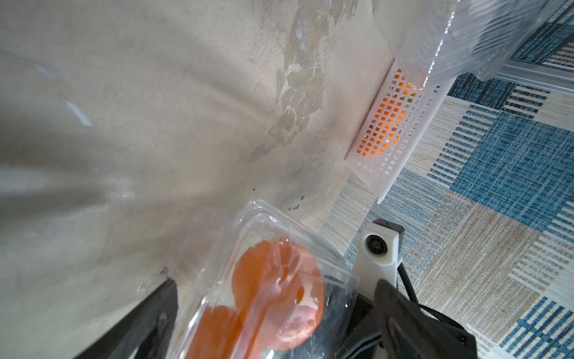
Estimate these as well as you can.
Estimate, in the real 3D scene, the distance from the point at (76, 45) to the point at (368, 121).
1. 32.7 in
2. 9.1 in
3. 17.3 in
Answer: 3. 17.3 in
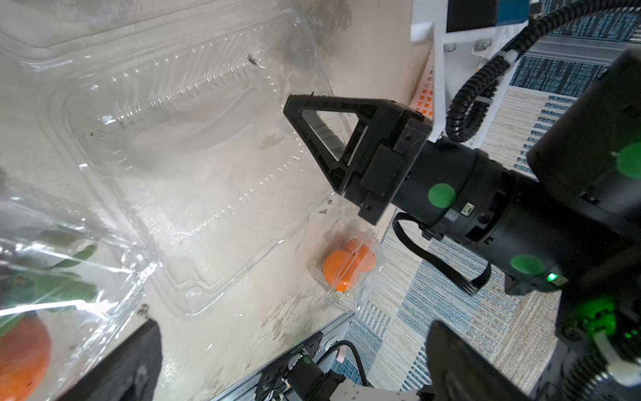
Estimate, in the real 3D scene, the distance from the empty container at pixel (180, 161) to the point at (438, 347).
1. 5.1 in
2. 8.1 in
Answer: 2. 8.1 in
